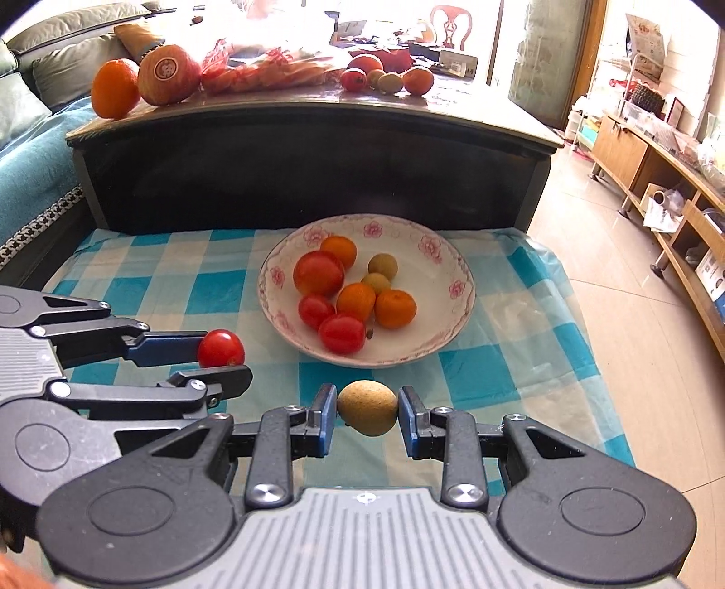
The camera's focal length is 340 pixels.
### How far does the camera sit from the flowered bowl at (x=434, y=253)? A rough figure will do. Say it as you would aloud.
thirty centimetres

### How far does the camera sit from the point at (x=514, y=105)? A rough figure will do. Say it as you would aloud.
thirty-seven centimetres

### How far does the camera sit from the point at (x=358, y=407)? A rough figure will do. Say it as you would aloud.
thirteen centimetres

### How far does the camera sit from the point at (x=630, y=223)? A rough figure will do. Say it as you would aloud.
one hundred four centimetres

